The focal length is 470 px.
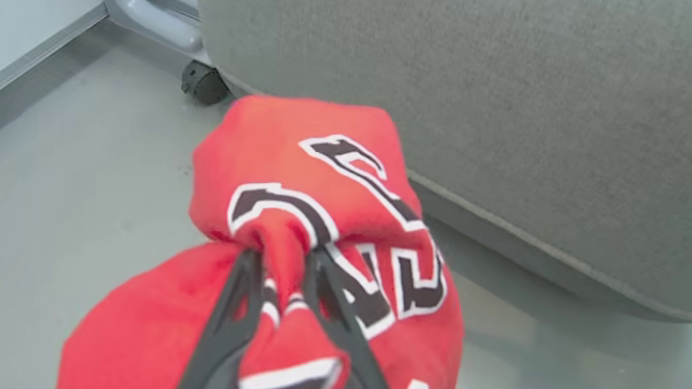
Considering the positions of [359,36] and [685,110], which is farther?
[359,36]

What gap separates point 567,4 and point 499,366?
1.005 feet

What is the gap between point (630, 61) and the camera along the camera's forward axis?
0.945ft

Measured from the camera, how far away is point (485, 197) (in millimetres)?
395

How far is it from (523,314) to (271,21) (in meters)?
0.36

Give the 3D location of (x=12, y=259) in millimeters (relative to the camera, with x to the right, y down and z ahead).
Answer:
(-345, 66, 440)

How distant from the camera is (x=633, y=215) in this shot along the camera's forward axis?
0.33 metres

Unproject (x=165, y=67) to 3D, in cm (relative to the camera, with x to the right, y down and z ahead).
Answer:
(-24.4, -17.3, 63.0)

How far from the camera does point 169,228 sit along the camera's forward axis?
48.9cm

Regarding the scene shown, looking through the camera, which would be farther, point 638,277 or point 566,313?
point 566,313

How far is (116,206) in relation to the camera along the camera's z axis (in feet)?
1.63

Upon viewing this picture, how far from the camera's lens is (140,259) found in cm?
46.1

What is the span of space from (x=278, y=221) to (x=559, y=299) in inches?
18.51

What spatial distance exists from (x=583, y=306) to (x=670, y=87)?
270 millimetres

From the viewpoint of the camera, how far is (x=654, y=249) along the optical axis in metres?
0.34

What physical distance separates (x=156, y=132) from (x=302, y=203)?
52.4 centimetres

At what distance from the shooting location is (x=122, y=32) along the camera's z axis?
66.2 cm

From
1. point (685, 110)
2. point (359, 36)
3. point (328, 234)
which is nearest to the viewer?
point (328, 234)

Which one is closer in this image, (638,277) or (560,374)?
(638,277)

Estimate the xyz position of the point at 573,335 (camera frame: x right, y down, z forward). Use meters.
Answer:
(0.214, 0.135, 0.472)

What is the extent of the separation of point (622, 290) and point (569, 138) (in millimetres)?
138

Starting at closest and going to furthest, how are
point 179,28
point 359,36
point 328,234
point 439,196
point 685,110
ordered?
point 328,234 → point 685,110 → point 359,36 → point 439,196 → point 179,28

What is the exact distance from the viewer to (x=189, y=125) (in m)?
0.58
